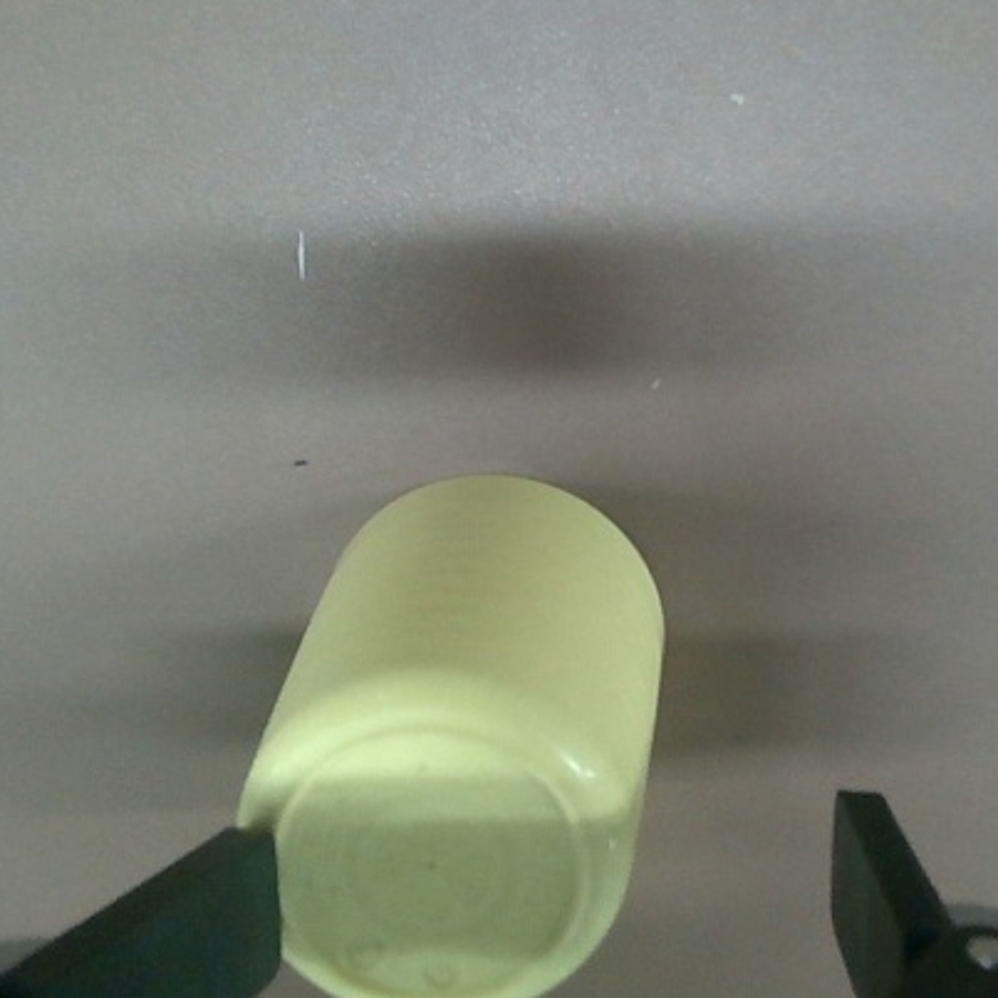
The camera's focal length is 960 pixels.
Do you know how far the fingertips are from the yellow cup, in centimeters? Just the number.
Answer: 3.8
